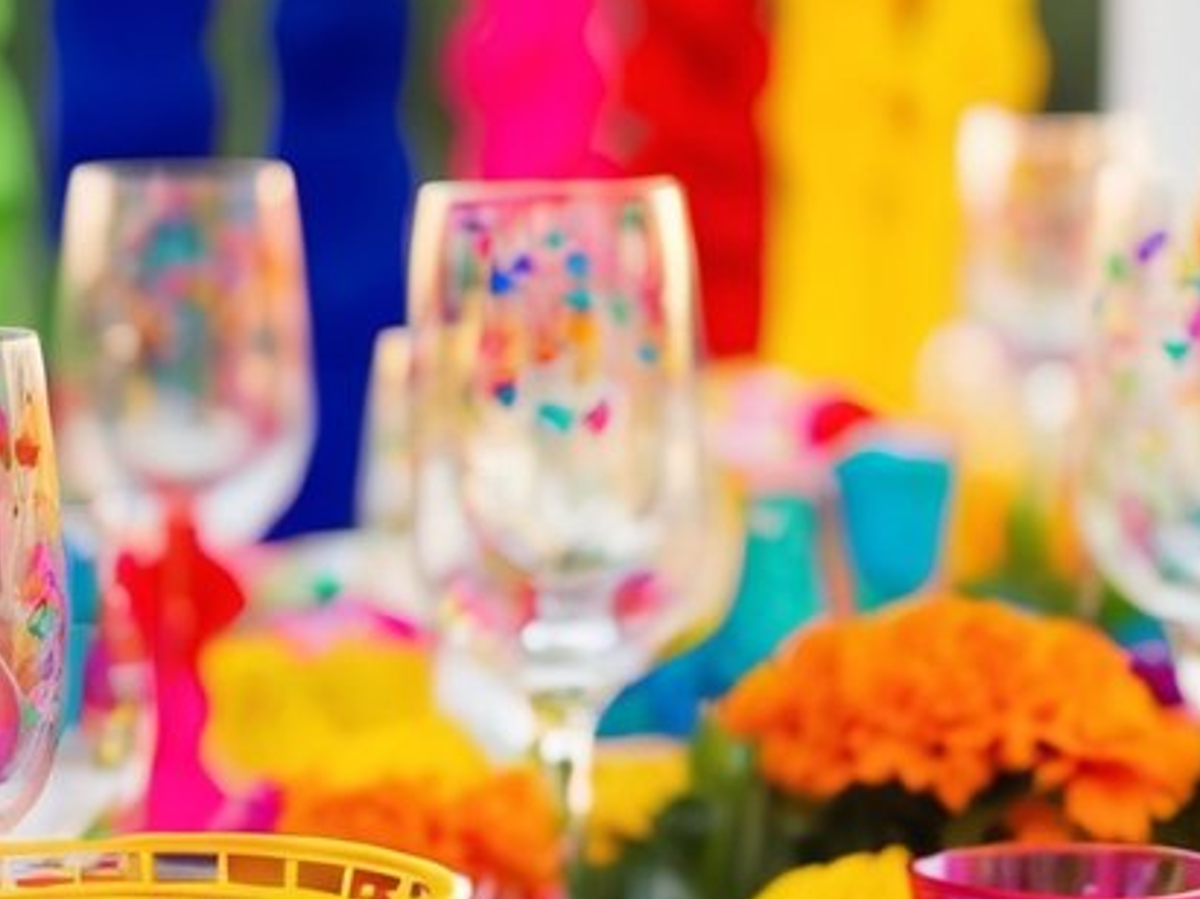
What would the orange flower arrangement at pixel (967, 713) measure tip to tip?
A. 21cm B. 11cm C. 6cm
B
